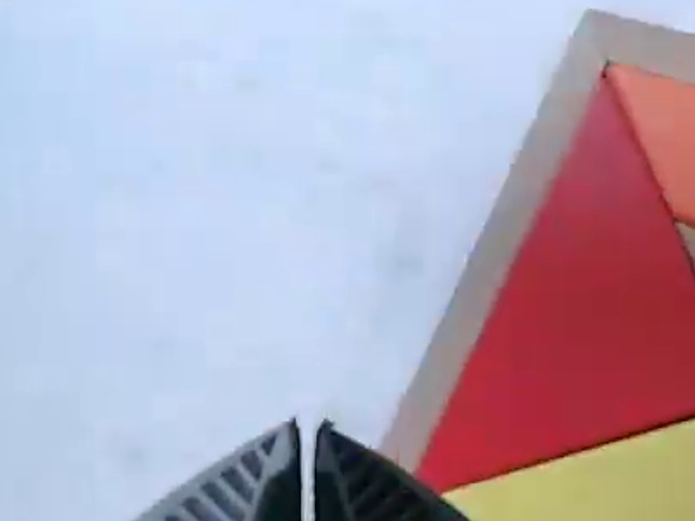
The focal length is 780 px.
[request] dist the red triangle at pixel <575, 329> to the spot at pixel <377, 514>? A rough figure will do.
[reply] The estimated distance from the spot at pixel <377, 514> to the red triangle at pixel <575, 329> is 6 centimeters.
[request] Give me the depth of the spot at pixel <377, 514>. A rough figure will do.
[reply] Measured from the camera, the spot at pixel <377, 514> is 11 centimeters away.
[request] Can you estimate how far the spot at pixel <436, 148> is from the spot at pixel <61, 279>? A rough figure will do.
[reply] The vector from the spot at pixel <61, 279> to the spot at pixel <436, 148> has a length of 10 centimeters.
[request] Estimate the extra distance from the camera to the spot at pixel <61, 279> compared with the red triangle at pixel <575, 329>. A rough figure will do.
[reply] Compared with the red triangle at pixel <575, 329>, the spot at pixel <61, 279> is farther from the lens by 5 centimeters.
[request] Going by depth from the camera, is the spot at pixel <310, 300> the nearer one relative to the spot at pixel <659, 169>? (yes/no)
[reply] no
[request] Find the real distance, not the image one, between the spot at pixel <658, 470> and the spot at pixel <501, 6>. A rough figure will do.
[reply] The distance separating the spot at pixel <658, 470> and the spot at pixel <501, 6> is roughly 9 centimeters.
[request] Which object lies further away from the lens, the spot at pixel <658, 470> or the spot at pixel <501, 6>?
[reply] In this photo, of the spot at pixel <658, 470> and the spot at pixel <501, 6>, the more distant one is the spot at pixel <501, 6>.
